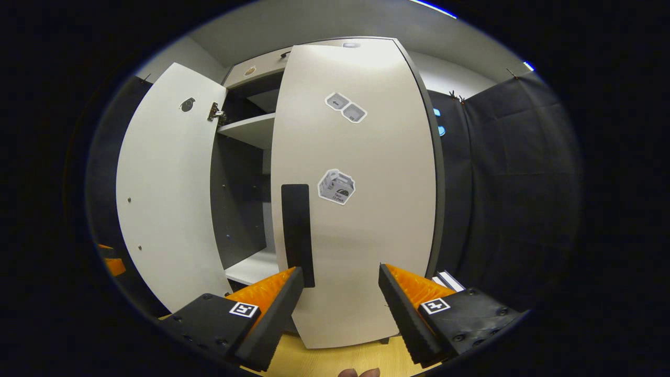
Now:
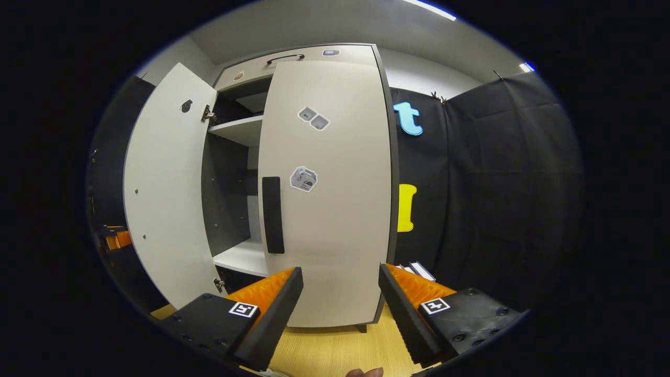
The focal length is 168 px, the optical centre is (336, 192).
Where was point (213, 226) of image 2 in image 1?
[225, 236]
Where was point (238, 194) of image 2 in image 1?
[253, 201]
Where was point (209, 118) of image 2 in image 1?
[218, 117]
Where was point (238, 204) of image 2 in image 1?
[253, 213]
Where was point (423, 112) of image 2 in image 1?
[444, 112]
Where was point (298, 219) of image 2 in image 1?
[329, 236]
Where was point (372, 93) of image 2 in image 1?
[405, 83]
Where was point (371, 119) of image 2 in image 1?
[411, 115]
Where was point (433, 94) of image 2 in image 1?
[451, 93]
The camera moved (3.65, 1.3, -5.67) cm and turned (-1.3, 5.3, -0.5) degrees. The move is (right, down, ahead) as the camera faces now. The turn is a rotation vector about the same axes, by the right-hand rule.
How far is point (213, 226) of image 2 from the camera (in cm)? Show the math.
Same point in image 1: (225, 236)
Lens distortion: too large to triangulate
Depth ≈ 41.5 cm
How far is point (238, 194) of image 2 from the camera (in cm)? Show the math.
Same point in image 1: (253, 201)
Lens distortion: too large to triangulate
Depth ≈ 58.1 cm
